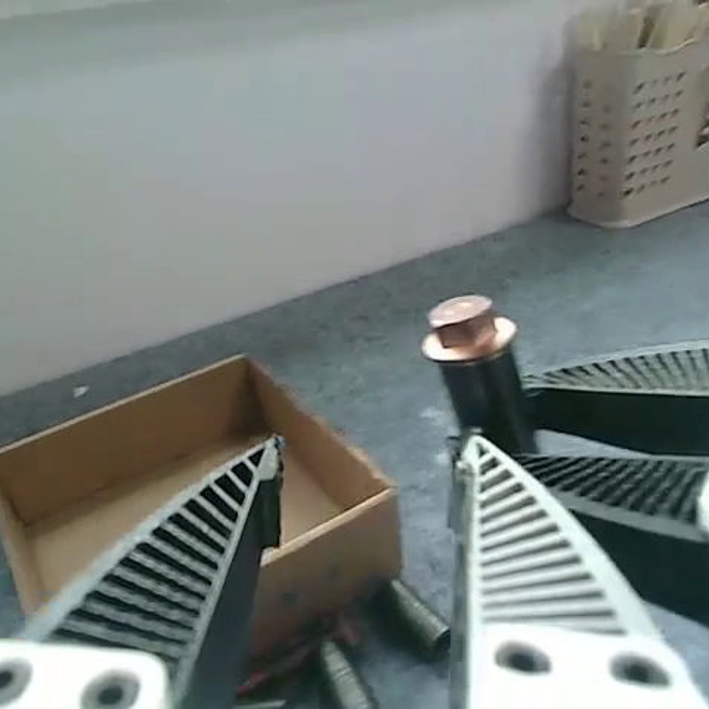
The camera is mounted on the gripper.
<question>Tell me how wide the copper flanged bolt is. Report lengths in cm.</question>
<answer>About 2.0 centimetres across.</answer>
<question>Camera distance of the copper flanged bolt (cm)?</question>
<answer>14.9 centimetres.</answer>
